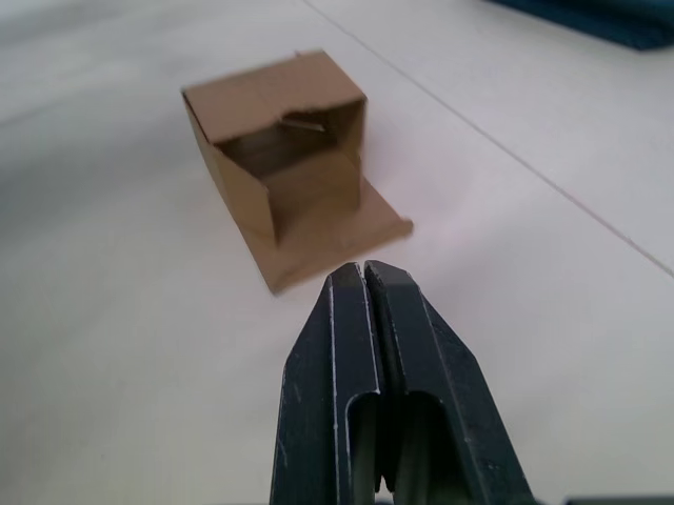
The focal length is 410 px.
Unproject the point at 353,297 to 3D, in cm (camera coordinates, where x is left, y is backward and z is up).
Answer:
(-0.3, -7.5, -0.9)

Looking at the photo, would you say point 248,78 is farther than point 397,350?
Yes

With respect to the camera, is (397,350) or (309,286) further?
(309,286)

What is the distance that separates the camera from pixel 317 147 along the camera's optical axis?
30.9 centimetres

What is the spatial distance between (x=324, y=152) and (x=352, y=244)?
0.083 meters

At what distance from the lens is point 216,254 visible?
0.266 metres

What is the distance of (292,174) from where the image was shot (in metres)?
0.296

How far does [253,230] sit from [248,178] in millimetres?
43

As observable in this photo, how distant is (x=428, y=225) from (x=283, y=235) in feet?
0.319

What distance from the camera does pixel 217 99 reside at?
10.21 inches

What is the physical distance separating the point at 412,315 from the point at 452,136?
0.302 m

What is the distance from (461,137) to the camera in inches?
13.37

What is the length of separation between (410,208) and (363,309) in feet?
0.741

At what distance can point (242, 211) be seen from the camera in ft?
0.870

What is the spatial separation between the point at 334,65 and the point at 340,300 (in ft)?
0.808

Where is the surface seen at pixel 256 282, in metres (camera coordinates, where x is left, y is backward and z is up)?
(0.048, -0.253, -0.020)

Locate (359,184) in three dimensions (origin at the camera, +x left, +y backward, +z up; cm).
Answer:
(-1.8, -29.1, 4.6)

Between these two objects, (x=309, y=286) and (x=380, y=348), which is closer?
(x=380, y=348)

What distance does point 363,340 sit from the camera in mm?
66

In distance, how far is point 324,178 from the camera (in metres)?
0.294

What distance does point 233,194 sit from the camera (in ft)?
0.847
